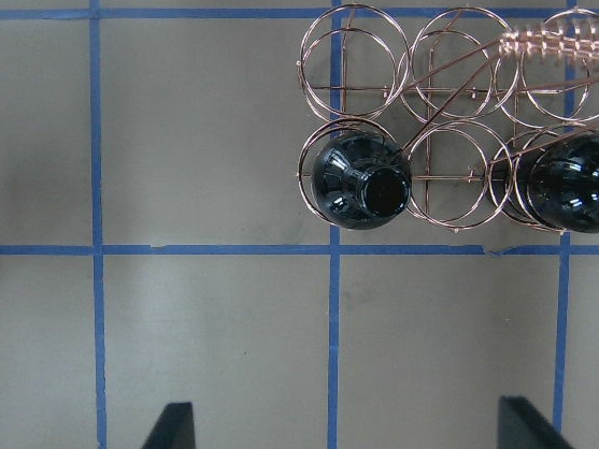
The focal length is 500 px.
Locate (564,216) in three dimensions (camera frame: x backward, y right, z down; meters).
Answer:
(-0.355, 0.189, -0.006)

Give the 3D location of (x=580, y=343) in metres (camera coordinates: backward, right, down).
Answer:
(-0.517, 0.293, 0.124)

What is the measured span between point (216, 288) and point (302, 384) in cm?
13.5

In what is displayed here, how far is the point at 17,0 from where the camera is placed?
50.2 centimetres

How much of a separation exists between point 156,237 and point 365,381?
264 mm

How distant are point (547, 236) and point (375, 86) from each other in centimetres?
23.4

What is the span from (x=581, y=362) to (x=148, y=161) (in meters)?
0.494

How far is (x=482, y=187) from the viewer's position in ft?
1.667

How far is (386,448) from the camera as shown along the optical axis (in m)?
0.527

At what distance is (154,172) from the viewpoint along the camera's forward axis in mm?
512

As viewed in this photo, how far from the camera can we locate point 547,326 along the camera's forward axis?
1.694ft

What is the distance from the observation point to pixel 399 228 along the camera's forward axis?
51.2 cm

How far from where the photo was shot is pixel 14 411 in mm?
531

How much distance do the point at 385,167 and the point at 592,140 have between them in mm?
188

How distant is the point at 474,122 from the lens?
0.411 metres

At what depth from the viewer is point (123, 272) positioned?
0.519 metres

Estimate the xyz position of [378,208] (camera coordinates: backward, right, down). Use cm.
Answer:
(-25.8, 4.1, -0.8)

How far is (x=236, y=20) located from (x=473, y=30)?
237 mm
